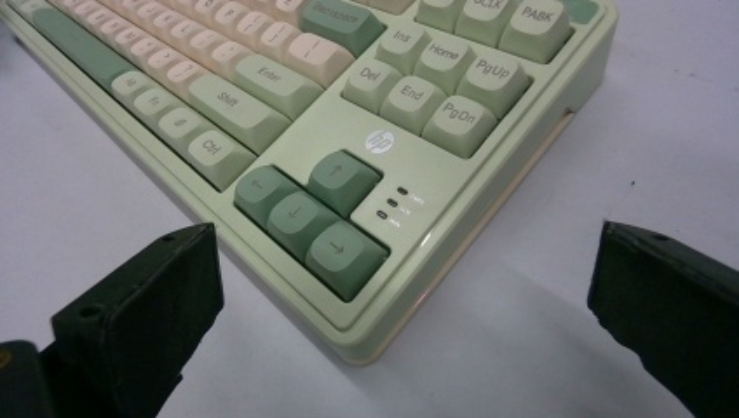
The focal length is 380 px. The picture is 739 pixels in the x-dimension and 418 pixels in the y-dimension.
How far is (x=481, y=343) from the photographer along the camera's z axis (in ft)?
0.376

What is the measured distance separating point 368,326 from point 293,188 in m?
0.050

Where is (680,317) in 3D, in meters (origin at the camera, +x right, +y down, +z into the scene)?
(0.054, 0.019, 0.065)

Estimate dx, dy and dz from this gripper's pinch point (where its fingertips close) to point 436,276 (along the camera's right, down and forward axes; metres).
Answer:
(0.013, 0.015, 0.010)

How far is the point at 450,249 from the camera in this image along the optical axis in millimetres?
120

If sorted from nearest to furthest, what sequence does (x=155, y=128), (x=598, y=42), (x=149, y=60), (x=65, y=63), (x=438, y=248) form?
(x=438, y=248), (x=598, y=42), (x=155, y=128), (x=149, y=60), (x=65, y=63)

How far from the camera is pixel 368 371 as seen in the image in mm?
116

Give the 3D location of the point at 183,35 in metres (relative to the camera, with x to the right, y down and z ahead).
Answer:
(-0.089, -0.083, 0.181)

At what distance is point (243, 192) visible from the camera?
0.409ft

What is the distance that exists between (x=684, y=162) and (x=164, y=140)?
197 millimetres

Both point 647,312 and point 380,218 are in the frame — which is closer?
point 647,312

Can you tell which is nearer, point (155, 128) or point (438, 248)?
point (438, 248)

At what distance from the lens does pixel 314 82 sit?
0.491ft

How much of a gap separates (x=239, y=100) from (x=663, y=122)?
16.3 centimetres

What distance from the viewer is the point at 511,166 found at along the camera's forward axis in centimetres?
12.6

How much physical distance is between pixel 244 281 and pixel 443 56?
108 millimetres

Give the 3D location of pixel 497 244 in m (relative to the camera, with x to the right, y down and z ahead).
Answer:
(0.044, 0.012, 0.130)

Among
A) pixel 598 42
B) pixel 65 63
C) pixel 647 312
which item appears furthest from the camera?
pixel 65 63

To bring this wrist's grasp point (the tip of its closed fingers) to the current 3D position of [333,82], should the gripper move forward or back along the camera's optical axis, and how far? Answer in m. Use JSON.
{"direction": "forward", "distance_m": 0.037}

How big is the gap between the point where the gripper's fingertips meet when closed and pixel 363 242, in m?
0.012

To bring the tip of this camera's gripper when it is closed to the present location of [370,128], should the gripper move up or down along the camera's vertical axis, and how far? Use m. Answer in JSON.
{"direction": "up", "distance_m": 0.035}

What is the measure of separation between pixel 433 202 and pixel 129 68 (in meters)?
0.163

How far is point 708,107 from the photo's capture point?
0.471ft

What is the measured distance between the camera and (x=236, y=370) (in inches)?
4.84

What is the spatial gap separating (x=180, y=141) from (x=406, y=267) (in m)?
0.100

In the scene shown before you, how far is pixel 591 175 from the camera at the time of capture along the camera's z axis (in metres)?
0.138

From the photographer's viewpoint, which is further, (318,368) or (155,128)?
(155,128)
